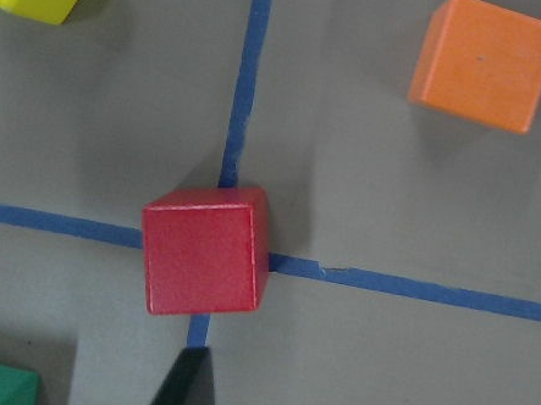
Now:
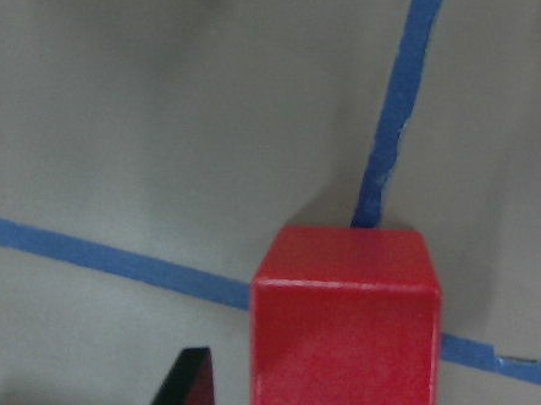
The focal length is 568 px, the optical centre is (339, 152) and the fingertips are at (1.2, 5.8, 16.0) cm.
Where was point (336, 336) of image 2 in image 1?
[195, 239]
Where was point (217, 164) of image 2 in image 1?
[127, 152]
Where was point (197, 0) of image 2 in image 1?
[108, 48]
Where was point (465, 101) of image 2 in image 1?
[284, 102]
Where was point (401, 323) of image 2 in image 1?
[232, 227]
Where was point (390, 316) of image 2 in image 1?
[225, 223]
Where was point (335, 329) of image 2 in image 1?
[194, 236]
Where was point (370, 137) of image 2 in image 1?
[226, 128]
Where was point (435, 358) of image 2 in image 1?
[255, 248]
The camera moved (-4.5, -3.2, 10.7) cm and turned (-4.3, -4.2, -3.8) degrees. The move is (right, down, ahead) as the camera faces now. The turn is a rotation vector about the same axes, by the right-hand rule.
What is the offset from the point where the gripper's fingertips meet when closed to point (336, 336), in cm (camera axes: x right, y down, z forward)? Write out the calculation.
Match in image 1: (195, 239)
Lens distortion: small
Corrected for the turn = (195, 239) rotated by (4.3, 4.2, 3.8) degrees = (236, 187)
Parallax in y = 187 − 336 = -149 px
Pixels from centre = 187 − 152 = 35 px
Depth = (focal length × move down − pixels from centre × move ahead) / parallax = (568 × (-3.2) − 35 × 10.7) / (-149) = (-1817.6 − 374.5) / (-149) = -2192.1 / (-149) = 14.7 cm
Right of the camera = (x − centre x) × depth / focal length = (336 − 339) × 14.7 / 568 = -0.1 cm
Down from the camera = (y − centre y) × depth / focal length = (336 − 152) × 14.7 / 568 = 4.8 cm
Offset = (right, down, depth) − fingertips = (-0.1, 4.8, 14.7) − (1.2, 5.8, 16.0) = (-1.3, -1.0, -1.3) cm
Would the fingertips close on that exact spot? maybe
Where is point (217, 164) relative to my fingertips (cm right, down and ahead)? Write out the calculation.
Match in image 1: (127, 152)
Lens distortion: small
Corrected for the turn = (127, 152) rotated by (4.3, 4.2, 3.8) degrees = (174, 97)
Parallax in y = 97 − 164 = -67 px
Pixels from centre = 97 − 152 = -55 px
Depth = (focal length × move down − pixels from centre × move ahead) / parallax = (568 × (-3.2) − (-55) × 10.7) / (-67) = (-1817.6 − (-588.5)) / (-67) = -1229.1 / (-67) = 18.3 cm
Right of the camera = (x − centre x) × depth / focal length = (217 − 339) × 18.3 / 568 = -3.9 cm
Down from the camera = (y − centre y) × depth / focal length = (164 − 152) × 18.3 / 568 = 0.4 cm
Offset = (right, down, depth) − fingertips = (-3.9, 0.4, 18.3) − (1.2, 5.8, 16.0) = (-5.1, -5.4, 2.3) cm
Would the fingertips close on that exact spot? no
